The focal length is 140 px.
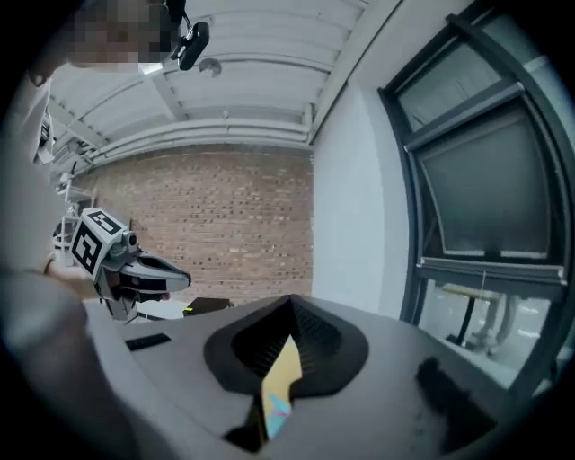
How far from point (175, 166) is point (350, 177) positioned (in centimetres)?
218.9

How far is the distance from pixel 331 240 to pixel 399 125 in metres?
1.17

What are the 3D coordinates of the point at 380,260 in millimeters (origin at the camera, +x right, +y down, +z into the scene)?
(511, 171, 685)

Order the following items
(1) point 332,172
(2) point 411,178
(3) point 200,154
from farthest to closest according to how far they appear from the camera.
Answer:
(3) point 200,154
(1) point 332,172
(2) point 411,178

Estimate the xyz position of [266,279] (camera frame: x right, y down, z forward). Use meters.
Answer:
(-0.313, 0.635, 1.656)

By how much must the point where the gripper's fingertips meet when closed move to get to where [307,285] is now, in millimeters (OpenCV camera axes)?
(235, 697, 1653)

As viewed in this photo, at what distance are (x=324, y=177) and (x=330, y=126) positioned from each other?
0.60m

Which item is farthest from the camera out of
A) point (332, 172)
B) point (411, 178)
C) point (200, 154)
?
point (200, 154)

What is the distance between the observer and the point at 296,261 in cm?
174.0

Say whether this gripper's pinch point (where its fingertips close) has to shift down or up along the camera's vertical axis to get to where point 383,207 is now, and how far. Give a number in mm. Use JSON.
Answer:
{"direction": "up", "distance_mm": 179}

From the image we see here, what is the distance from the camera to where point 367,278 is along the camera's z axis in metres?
0.77

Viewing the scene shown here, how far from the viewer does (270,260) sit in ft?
5.50

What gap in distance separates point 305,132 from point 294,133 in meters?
0.15

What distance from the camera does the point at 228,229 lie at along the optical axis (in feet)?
5.21

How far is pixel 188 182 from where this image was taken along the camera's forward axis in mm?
1494

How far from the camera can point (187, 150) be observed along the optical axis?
149.1cm

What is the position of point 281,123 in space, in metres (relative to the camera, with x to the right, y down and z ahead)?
(-0.107, -1.235, 1.331)

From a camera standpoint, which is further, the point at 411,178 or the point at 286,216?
the point at 286,216

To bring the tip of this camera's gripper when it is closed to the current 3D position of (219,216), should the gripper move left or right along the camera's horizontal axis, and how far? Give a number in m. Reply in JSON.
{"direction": "left", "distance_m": 0.880}

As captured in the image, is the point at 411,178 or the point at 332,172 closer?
the point at 411,178

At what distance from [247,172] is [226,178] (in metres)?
0.28

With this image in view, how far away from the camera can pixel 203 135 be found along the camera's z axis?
1354 mm

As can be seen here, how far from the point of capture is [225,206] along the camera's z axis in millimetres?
1587

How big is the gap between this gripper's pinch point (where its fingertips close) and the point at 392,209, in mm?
855

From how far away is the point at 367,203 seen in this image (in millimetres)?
805

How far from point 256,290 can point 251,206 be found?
1.08 m

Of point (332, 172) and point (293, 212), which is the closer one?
point (332, 172)
